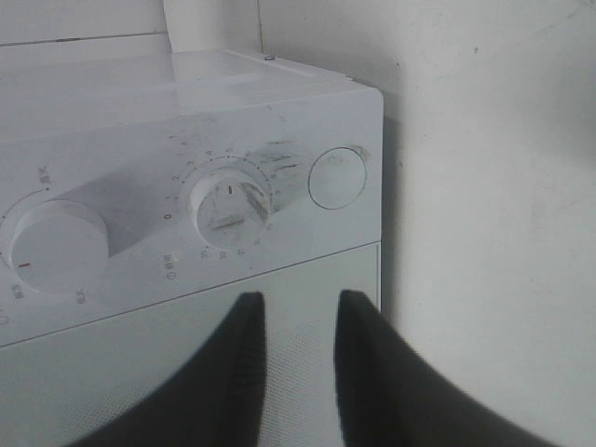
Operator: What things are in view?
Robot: White appliance, knobs, round button, gripper fingers
Operator: Depth to the round button near <336, 177>, please. (in mm) Just the number.
Robot: 253
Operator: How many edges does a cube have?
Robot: A cube has 12 edges.
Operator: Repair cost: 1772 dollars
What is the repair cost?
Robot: 1772 dollars
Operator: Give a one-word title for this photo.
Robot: Controls
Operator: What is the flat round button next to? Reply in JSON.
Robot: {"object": "flat round button", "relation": "next to", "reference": "knob"}
